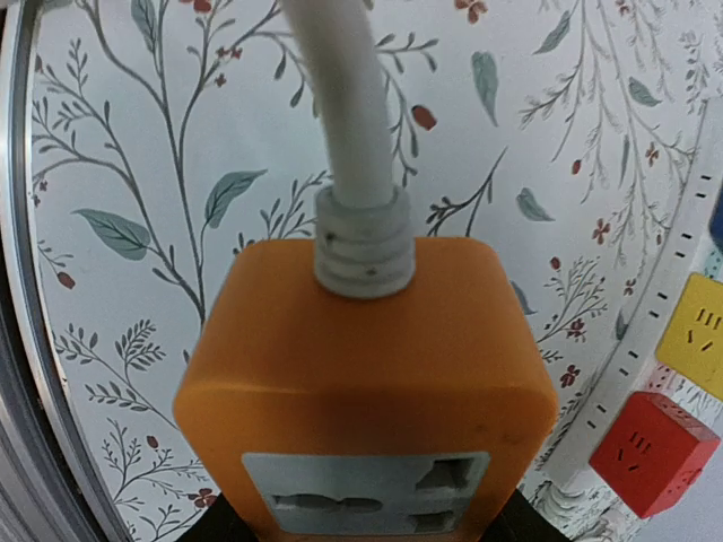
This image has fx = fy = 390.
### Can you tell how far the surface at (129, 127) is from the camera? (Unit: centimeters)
11.3 centimeters

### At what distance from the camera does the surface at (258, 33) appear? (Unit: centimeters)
11.4 centimeters

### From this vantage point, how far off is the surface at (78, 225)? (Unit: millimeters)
119 millimeters

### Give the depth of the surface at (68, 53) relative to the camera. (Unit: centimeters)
9.7 centimeters

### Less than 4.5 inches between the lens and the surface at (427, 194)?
no

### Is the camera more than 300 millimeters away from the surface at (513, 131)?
no

